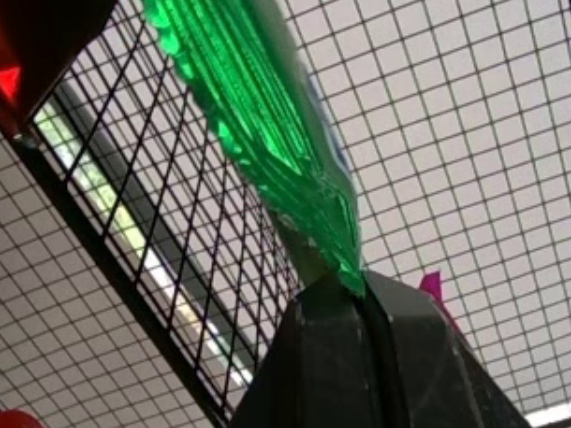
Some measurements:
(1) Which is the closer of the two, the spot at column 367, row 365 or the spot at column 27, row 329?
A. the spot at column 27, row 329 B. the spot at column 367, row 365
Solution: B. the spot at column 367, row 365
(2) Guess how far the spot at column 311, row 294 is from the lens.
A. 3.5 inches B. 2.4 inches C. 5.0 inches D. 7.2 inches
Solution: A. 3.5 inches
(3) So how far away from us is the spot at column 373, row 359 in this picture?
A. 5.8 inches B. 1.5 inches C. 3.0 inches D. 11.4 inches
Solution: C. 3.0 inches
(4) In this photo, does the spot at column 285, row 202 lie less than 7 inches from the point the shot was taken from?
A. No B. Yes
Solution: B. Yes
(5) Which is closer to where the photo was taken from, the spot at column 384, row 415 or the spot at column 349, row 243?
A. the spot at column 349, row 243 B. the spot at column 384, row 415
Solution: B. the spot at column 384, row 415
